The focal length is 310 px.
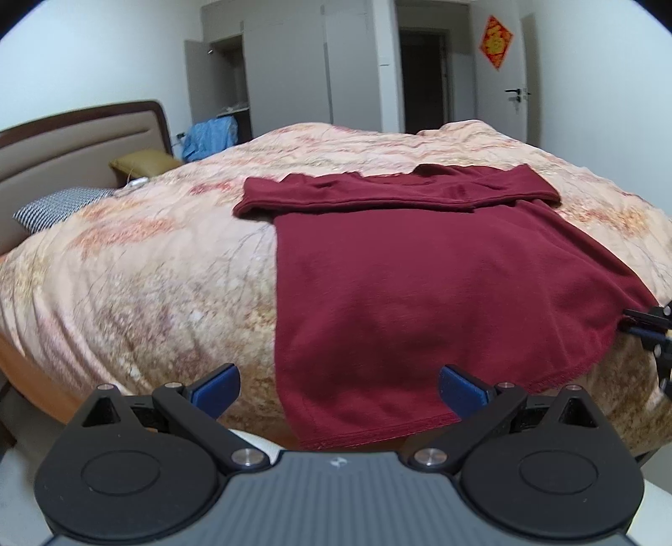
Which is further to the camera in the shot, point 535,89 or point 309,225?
point 535,89

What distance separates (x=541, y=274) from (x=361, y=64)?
10.055ft

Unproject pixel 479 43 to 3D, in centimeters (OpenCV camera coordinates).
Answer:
(133.8, -237.3, 202.7)

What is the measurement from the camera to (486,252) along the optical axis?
257 millimetres

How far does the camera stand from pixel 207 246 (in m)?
0.342

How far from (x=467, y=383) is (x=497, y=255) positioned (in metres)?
0.182

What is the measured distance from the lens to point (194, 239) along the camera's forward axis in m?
0.363

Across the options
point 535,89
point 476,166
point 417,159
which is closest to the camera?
point 476,166

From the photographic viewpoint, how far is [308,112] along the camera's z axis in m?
2.695

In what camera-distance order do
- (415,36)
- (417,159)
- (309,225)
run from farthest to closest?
(415,36) → (417,159) → (309,225)

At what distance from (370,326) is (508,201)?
1.045ft

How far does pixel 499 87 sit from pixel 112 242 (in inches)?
114.77

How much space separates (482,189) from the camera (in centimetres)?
43.7

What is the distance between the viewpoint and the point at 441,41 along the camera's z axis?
318.6cm

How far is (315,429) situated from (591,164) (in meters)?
2.481

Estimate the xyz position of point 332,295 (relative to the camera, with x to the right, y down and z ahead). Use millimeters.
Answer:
(-5, 3, 250)

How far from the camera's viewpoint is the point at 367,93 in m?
2.561

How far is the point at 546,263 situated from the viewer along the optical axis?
237mm

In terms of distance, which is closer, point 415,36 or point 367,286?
point 367,286

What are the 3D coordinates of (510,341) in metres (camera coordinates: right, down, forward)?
(0.132, 0.038, 0.211)

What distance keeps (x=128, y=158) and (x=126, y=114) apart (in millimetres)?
376

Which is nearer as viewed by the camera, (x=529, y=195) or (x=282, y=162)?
(x=529, y=195)

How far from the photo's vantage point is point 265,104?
2.669 metres
